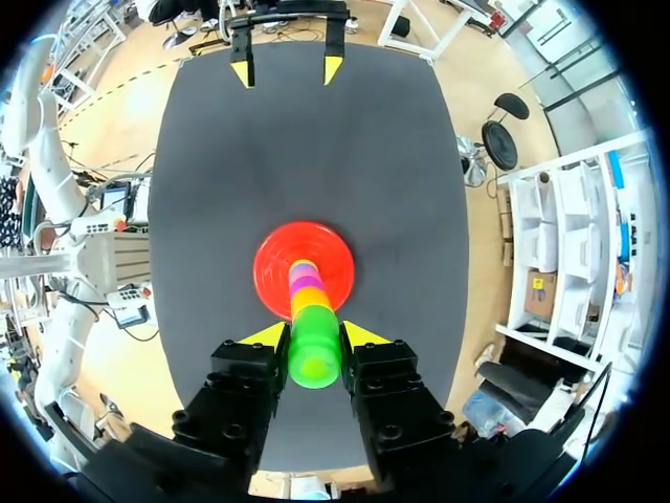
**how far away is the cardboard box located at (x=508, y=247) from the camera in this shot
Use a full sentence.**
The photo places the cardboard box located at (x=508, y=247) at a depth of 115.0 centimetres.

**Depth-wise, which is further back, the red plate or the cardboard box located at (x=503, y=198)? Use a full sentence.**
Of the red plate and the cardboard box located at (x=503, y=198), the one with the larger depth is the cardboard box.

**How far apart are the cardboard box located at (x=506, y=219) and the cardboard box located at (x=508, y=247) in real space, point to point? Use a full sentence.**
A string stretched from the cardboard box located at (x=506, y=219) to the cardboard box located at (x=508, y=247) would measure 20.0 centimetres.

